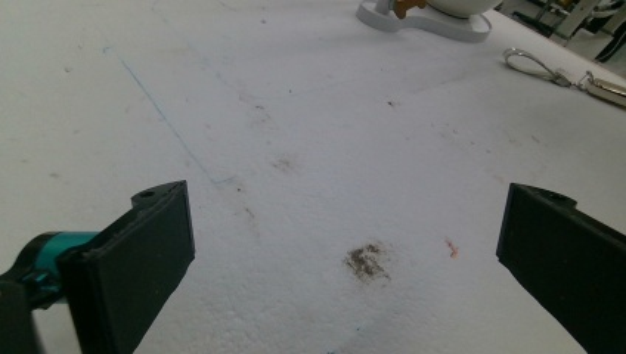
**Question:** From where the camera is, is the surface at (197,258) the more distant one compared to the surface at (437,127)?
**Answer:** no

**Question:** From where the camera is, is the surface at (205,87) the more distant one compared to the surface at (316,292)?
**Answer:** yes

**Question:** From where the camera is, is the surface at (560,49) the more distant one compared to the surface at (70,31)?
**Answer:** yes

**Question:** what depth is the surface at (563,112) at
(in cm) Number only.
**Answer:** 36.0

